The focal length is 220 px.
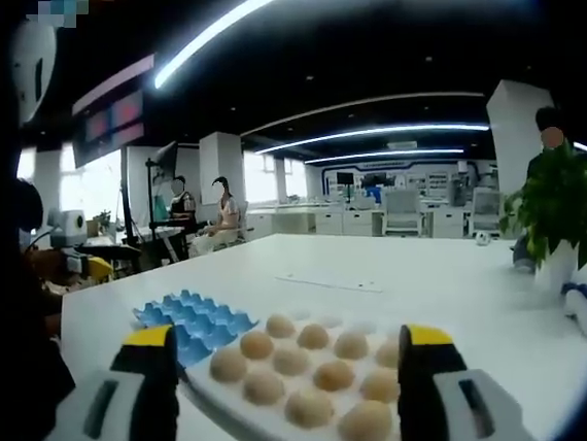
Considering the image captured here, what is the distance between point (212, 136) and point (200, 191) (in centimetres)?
139.7

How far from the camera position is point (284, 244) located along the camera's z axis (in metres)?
1.035

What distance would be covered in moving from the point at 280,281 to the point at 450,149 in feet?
23.311

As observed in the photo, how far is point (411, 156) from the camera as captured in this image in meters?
6.033

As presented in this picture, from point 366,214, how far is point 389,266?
2.099 metres

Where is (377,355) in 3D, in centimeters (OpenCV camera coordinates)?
(9.6, 15.2, 19.6)

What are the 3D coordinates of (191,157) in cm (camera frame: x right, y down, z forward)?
(-253.2, -159.8, 480.1)

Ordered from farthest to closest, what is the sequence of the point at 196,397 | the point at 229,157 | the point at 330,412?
the point at 229,157 > the point at 196,397 > the point at 330,412

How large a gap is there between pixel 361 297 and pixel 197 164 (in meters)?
5.395

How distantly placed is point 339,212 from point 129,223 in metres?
2.428

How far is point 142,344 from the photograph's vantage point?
0.232 ft

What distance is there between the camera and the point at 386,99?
3.144 metres

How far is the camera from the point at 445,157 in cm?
557.0

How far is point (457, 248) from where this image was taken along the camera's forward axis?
675 millimetres

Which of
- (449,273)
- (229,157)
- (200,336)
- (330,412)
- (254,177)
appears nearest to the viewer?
(330,412)

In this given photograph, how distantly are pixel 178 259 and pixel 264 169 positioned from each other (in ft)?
14.398

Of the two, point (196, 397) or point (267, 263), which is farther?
point (267, 263)

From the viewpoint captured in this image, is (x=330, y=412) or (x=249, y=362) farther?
(x=249, y=362)

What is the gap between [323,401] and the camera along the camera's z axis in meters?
0.139

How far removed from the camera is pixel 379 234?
103.85 inches

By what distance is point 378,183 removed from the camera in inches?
212.42

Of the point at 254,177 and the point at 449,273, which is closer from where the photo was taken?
the point at 449,273

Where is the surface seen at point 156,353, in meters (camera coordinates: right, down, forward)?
(-0.060, 0.058, 0.067)
